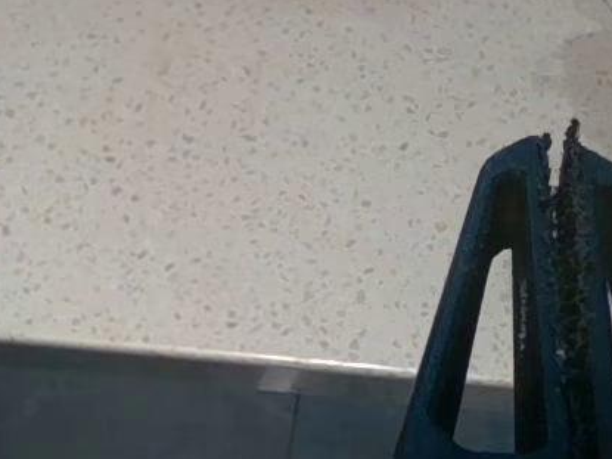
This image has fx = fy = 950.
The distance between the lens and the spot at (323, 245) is 369 mm.
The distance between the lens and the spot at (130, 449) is 1184 mm.
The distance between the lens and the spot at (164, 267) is 373 mm.
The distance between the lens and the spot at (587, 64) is 390 mm.
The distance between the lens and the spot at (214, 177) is 387 mm.
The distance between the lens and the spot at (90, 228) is 383 mm.
